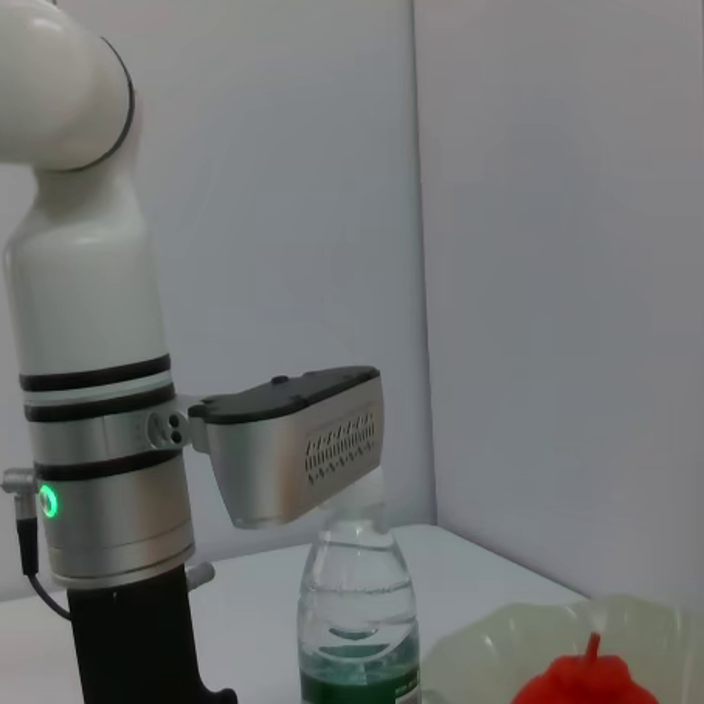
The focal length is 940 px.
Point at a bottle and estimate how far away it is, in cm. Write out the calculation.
Position in the image: (357, 617)
Endpoints: (301, 586), (411, 586)
Apparent size = 411 - 301 = 110 px
True size ≈ 5.3 cm
Distance from the camera = focal length × true size / apparent size = 940 × 5.3 / 110 = 45.3 cm
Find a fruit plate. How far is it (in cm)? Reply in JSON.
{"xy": [690, 658], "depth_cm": 56.3}
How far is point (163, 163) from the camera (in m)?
0.864
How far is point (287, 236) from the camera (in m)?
0.925
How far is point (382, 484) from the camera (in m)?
0.449
